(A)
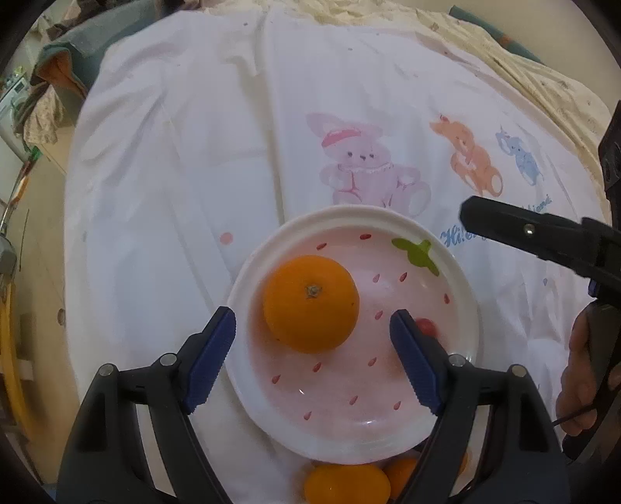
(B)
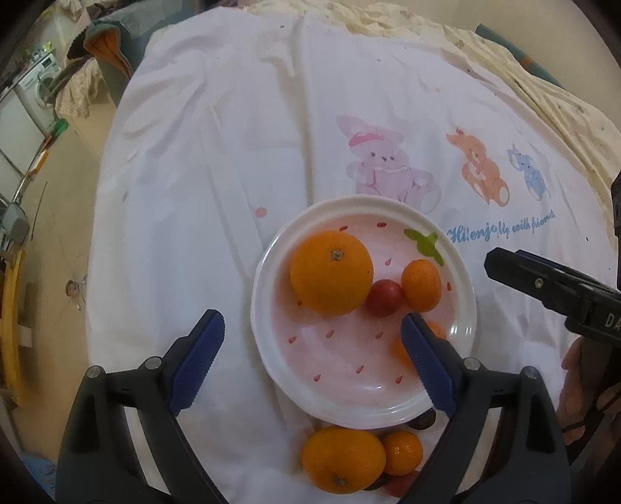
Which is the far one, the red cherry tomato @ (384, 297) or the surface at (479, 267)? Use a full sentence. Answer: Of the red cherry tomato @ (384, 297) and the surface at (479, 267), the more remote from the camera is the surface at (479, 267).
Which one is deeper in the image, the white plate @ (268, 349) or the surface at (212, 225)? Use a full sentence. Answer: Between the surface at (212, 225) and the white plate @ (268, 349), the greater distance from the camera belongs to the surface at (212, 225).
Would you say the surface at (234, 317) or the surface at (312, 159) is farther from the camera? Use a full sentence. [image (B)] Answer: Between the surface at (234, 317) and the surface at (312, 159), the greater distance from the camera belongs to the surface at (312, 159).
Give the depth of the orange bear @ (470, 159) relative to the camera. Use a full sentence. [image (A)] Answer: The camera is separated from the orange bear @ (470, 159) by 253 mm.
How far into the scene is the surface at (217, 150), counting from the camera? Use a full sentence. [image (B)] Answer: From where the picture was taken, the surface at (217, 150) is about 227 mm away.
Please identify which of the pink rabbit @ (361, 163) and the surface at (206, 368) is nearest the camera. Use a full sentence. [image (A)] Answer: Between the pink rabbit @ (361, 163) and the surface at (206, 368), the one closer to the camera is the surface at (206, 368).
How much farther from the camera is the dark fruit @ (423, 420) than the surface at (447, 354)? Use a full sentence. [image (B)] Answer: Along the optical axis, the dark fruit @ (423, 420) is offset behind the surface at (447, 354) by 77 mm.
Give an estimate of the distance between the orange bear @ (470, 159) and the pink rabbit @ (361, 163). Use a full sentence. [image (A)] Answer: The actual distance between the orange bear @ (470, 159) and the pink rabbit @ (361, 163) is close to 166 mm.
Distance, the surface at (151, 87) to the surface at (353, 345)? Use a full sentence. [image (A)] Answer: A straight line from the surface at (151, 87) to the surface at (353, 345) would be 403 mm long.
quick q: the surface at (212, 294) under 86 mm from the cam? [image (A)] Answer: no
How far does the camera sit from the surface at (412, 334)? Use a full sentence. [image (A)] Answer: The surface at (412, 334) has a depth from the camera of 89 mm.
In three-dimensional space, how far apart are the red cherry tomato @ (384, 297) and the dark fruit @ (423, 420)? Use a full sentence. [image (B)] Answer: The segment joining the red cherry tomato @ (384, 297) and the dark fruit @ (423, 420) has a length of 119 mm.
